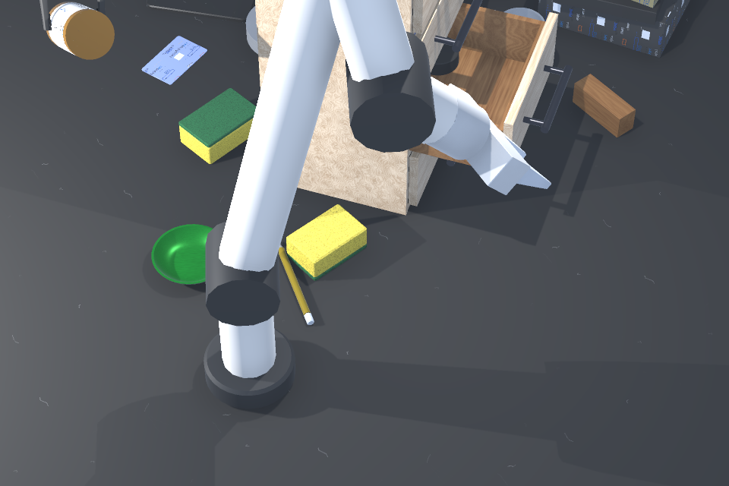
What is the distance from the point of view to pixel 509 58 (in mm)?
2517

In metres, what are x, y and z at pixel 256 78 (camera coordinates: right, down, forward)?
(-0.153, -0.232, 2.656)

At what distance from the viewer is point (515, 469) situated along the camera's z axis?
7.304 ft

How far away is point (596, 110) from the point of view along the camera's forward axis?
8.488 ft

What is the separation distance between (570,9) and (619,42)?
8.4 centimetres

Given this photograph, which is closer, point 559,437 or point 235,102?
point 559,437

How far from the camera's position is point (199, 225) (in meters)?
2.45

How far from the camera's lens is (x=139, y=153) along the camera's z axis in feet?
8.40

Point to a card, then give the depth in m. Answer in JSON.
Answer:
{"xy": [174, 60], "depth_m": 2.680}

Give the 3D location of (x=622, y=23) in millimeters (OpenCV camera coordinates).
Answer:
(365, -311, 2666)

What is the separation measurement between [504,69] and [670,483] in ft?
2.02

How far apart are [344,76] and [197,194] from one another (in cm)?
30.4

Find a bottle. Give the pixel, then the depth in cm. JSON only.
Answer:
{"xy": [80, 30], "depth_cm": 224.5}

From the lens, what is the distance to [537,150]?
100.96 inches

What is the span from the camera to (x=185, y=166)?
8.353ft

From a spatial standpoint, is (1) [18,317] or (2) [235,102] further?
(2) [235,102]

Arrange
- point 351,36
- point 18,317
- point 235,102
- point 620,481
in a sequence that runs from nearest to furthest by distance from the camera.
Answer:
point 351,36
point 620,481
point 18,317
point 235,102

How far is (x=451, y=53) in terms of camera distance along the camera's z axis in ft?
8.18

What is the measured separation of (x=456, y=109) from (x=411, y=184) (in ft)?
1.80
